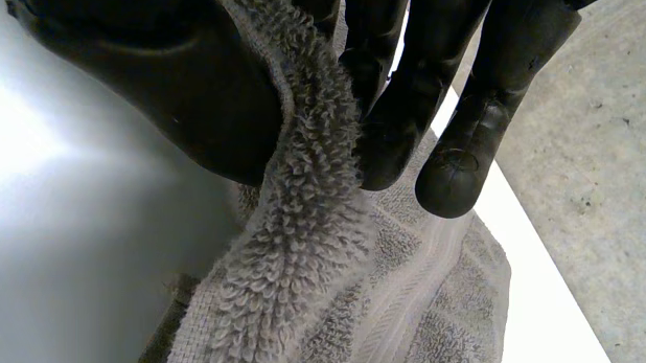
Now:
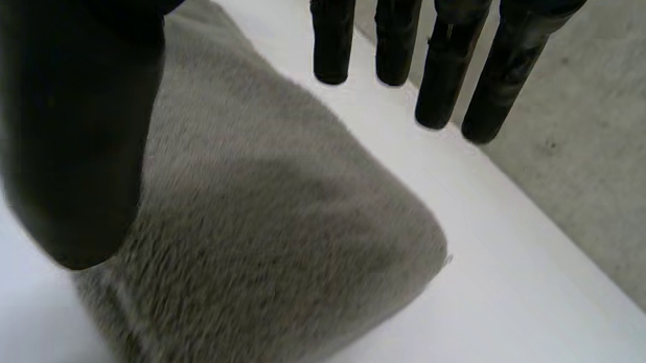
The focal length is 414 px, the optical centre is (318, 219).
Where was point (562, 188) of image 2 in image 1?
[584, 250]
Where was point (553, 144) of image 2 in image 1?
[588, 203]
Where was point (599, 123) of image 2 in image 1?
[643, 195]
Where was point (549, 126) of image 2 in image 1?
[589, 182]
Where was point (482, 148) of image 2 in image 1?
[513, 186]
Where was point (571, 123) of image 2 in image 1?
[613, 187]
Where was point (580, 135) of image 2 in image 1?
[619, 201]
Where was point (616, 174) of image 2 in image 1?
[644, 250]
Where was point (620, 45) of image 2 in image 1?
out of view
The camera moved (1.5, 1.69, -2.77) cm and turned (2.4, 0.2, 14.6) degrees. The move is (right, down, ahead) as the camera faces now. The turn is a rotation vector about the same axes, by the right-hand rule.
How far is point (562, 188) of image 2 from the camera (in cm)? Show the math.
In image 1: (584, 250)
Lens distortion: small
Without the rotation = (584, 250) rotated by (-2.4, -0.2, -14.6) degrees = (584, 199)
Shift in x = 584 - 562 = 22 px
Pixels from centre = 584 - 318 = 266 px
Depth = (focal length * move right - pixels from centre * move ahead) / shift = (414 * 1.5 - 266 * (-2.77)) / 22 = (621 - (-736.82)) / 22 = 1357.82 / 22 = 61.7 cm
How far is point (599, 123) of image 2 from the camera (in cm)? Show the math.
In image 1: (643, 195)
Lens distortion: small
Without the rotation = (643, 195) rotated by (-2.4, -0.2, -14.6) degrees = (625, 132)
Shift in x = 625 - 599 = 26 px
Pixels from centre = 625 - 318 = 307 px
Depth = (focal length * move right - pixels from centre * move ahead) / shift = (414 * 1.5 - 307 * (-2.77)) / 26 = (621 - (-850.39)) / 26 = 1471.39 / 26 = 56.6 cm
